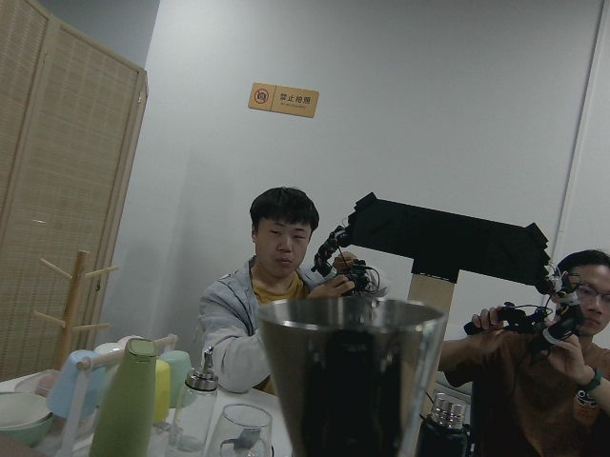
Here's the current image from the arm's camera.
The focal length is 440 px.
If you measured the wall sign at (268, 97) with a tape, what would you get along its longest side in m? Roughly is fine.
0.4 metres

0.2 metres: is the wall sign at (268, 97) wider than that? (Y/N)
N

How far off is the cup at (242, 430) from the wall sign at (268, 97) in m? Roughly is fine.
2.2 metres

